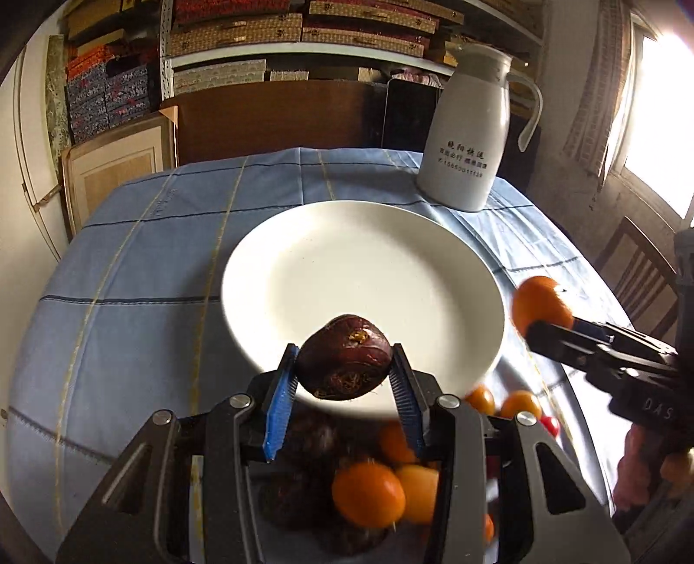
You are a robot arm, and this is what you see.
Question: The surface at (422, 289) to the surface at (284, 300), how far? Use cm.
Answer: approx. 13.7 cm

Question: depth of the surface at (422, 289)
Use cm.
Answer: approx. 26.5 cm

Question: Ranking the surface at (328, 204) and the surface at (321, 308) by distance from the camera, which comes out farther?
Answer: the surface at (328, 204)

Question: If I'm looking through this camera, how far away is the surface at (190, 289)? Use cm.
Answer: approx. 24.3 cm

